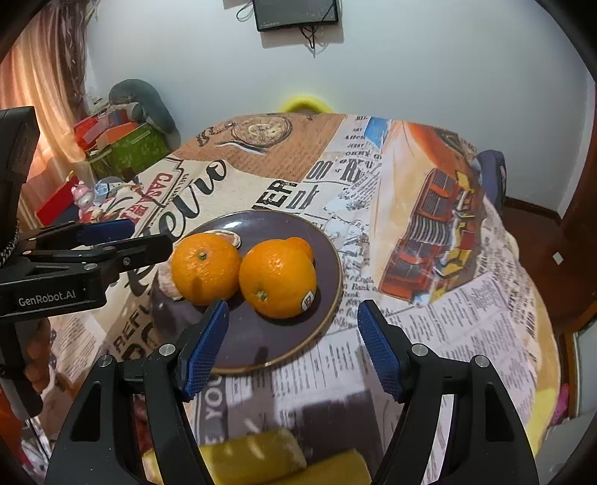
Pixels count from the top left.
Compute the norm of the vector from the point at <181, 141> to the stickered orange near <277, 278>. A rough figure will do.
161cm

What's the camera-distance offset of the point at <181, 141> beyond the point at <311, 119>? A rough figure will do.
88cm

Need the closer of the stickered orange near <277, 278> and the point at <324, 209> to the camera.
the stickered orange near <277, 278>

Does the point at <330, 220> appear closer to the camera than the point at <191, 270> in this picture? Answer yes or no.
no

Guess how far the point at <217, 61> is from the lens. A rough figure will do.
93cm

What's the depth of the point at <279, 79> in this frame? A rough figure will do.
98cm

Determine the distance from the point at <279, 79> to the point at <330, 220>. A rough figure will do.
110cm

